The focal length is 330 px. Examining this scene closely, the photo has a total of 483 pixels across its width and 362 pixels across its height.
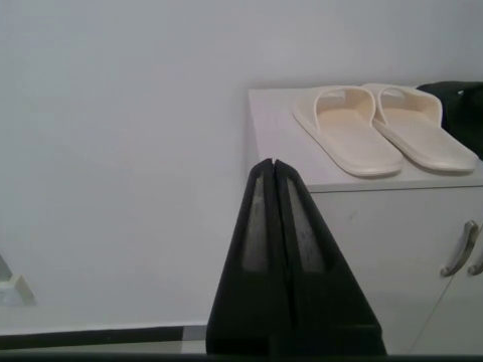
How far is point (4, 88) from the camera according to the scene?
506mm

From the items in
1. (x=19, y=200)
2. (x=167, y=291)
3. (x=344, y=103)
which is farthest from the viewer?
(x=167, y=291)

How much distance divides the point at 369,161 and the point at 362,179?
0.019 m

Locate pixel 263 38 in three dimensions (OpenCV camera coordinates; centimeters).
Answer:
(3.3, -21.6, 49.7)

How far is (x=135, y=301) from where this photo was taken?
0.796 metres

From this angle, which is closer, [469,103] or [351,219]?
[351,219]

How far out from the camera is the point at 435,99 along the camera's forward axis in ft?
1.271

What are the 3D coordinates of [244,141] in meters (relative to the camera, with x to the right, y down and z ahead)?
(0.004, -0.069, 0.577)

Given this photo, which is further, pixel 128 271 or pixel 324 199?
pixel 128 271

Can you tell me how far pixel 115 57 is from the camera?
49.5cm

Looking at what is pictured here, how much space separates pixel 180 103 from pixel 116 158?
15.7 centimetres

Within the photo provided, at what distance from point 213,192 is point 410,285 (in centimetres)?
36.6

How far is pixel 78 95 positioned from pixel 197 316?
0.606 metres

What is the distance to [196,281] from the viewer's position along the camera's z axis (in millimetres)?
769

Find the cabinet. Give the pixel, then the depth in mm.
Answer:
(379, 217), 336 mm

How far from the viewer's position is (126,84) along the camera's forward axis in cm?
51.6

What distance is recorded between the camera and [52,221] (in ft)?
2.119

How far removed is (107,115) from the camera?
539 millimetres
